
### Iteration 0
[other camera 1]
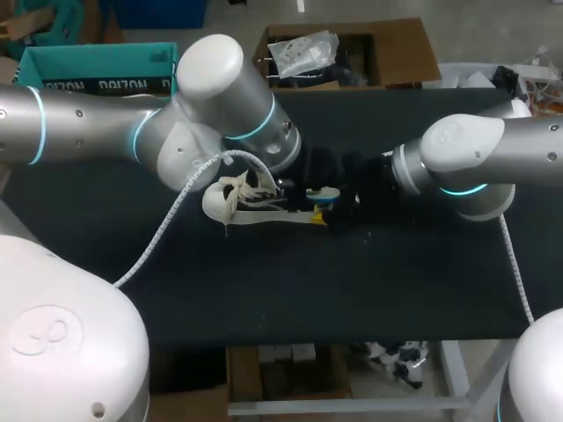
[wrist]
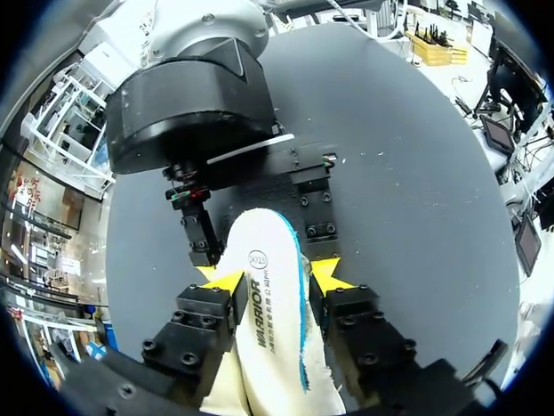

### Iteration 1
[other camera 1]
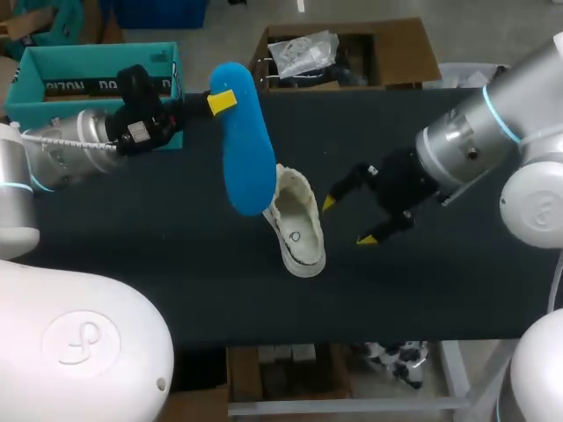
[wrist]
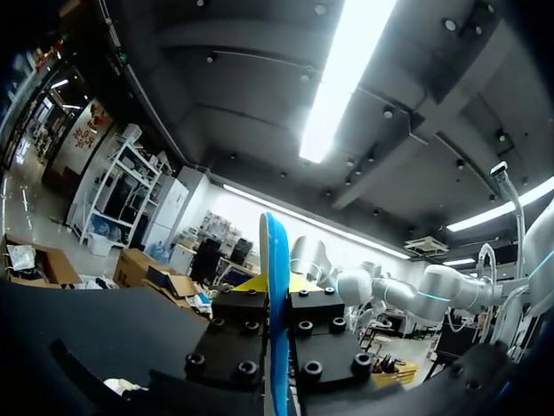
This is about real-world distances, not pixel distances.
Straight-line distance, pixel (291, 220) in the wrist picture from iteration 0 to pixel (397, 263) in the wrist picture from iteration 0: 4.0 in.
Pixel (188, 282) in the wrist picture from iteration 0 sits 7.4 in from the camera.
